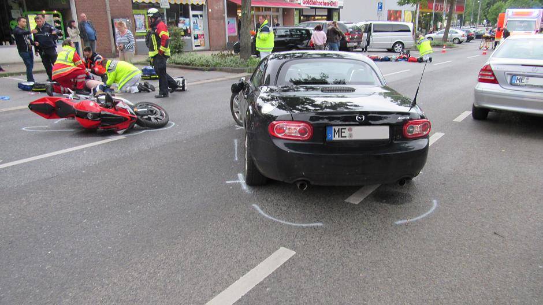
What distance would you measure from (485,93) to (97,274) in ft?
21.2

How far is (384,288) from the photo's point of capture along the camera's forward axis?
8.80 ft

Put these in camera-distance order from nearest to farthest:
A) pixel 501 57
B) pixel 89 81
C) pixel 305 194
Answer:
pixel 305 194 → pixel 501 57 → pixel 89 81

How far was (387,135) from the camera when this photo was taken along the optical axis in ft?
11.4

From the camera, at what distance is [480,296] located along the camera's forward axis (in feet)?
8.53

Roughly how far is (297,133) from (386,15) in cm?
5398

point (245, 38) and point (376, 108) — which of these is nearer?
point (376, 108)

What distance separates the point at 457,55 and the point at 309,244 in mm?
26462

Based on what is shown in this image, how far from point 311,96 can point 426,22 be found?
64.9 metres

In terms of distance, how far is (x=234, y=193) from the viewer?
13.8 ft

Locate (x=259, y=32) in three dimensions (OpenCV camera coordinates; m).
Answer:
(-0.42, -4.27, 14.37)

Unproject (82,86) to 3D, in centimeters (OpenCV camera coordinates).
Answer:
(-434, -150, 930)

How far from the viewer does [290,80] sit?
457 cm

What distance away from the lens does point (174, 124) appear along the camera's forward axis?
23.8 ft

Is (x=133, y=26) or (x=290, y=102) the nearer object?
(x=290, y=102)

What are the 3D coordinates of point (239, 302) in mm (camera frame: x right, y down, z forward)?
(-201, 940, 2543)

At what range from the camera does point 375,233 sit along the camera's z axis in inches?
134

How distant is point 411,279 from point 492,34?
1706 inches

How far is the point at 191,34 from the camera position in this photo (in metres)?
25.4

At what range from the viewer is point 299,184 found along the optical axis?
361 centimetres

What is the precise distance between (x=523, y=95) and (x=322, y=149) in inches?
181

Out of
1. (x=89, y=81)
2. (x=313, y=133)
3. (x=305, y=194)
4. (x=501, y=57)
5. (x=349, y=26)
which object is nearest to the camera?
(x=313, y=133)

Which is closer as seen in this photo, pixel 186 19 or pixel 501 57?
pixel 501 57
